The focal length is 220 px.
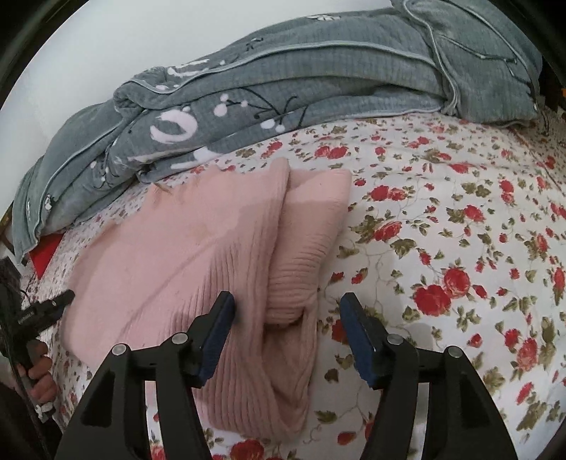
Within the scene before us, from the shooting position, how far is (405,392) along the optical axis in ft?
0.16

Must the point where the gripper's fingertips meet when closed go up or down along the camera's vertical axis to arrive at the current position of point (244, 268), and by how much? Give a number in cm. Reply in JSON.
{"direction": "up", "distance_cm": 2.1}

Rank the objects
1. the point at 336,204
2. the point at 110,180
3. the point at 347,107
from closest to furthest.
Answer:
the point at 336,204 → the point at 347,107 → the point at 110,180

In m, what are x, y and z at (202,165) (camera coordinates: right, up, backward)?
(-0.142, 0.126, -0.331)

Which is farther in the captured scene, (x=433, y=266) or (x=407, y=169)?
(x=407, y=169)

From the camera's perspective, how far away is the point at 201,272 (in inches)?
5.73

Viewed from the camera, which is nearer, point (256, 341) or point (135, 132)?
point (256, 341)

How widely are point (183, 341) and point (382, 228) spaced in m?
0.14

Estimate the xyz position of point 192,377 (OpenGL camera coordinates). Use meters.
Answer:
(-0.032, -0.045, -0.058)

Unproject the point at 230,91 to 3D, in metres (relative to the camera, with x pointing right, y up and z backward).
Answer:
(-0.087, 0.230, -0.270)

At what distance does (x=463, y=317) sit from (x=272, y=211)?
0.457ft

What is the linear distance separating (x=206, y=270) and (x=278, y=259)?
5.4 centimetres

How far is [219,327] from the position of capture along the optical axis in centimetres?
8.6

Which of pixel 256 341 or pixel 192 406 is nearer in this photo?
pixel 192 406

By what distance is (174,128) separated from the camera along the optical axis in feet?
0.97

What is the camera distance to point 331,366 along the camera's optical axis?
0.325 ft

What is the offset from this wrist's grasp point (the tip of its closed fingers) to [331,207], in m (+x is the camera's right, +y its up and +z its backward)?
(0.030, 0.060, -0.022)

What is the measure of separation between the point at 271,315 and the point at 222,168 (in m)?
0.26

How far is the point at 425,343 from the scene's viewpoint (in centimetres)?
8.8

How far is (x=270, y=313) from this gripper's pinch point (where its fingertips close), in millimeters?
18

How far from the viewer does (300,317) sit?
4.64 inches

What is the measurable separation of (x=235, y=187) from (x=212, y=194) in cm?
3.1

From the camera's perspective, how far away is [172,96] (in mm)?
288

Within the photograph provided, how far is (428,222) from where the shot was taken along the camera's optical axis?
0.14m

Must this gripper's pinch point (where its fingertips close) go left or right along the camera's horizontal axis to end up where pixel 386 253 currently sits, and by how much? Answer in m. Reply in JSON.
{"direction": "right", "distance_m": 0.065}

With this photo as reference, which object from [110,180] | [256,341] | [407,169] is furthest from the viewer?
[110,180]

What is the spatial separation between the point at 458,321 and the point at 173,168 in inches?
17.08
